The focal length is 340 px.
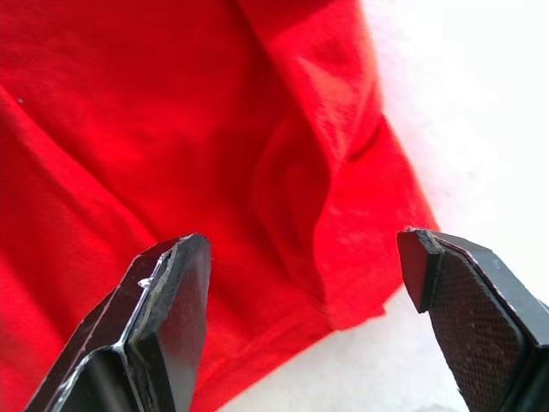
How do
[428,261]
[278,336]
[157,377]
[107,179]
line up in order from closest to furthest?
[157,377] < [428,261] < [107,179] < [278,336]

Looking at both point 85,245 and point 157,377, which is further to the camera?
point 85,245

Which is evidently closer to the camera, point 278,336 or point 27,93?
point 27,93

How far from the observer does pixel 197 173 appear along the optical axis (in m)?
0.123

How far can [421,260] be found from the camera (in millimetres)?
86

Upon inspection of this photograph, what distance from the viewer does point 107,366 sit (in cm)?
5.5

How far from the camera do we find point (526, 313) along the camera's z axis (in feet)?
0.197

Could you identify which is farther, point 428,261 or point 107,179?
point 107,179

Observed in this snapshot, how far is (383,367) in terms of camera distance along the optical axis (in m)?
0.163

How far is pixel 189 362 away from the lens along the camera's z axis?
0.243 feet

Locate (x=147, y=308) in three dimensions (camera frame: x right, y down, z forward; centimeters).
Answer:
(-2.4, 1.9, 6.2)

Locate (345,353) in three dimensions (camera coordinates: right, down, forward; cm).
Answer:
(3.3, 6.8, 15.7)

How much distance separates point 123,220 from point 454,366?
0.109 m

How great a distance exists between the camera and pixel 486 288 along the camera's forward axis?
66mm

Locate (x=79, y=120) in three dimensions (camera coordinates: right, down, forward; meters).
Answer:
(-0.063, -0.028, 0.108)

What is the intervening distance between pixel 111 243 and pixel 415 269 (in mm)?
101

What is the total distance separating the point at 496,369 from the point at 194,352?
6.2cm

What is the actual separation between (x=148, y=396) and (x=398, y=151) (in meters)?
0.111

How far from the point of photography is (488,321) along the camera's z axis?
2.55 inches

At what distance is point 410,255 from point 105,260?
0.103 metres

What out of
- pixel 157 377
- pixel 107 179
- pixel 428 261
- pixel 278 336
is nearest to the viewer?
pixel 157 377

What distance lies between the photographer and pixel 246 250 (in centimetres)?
13.6

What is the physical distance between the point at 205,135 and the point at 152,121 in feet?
0.060
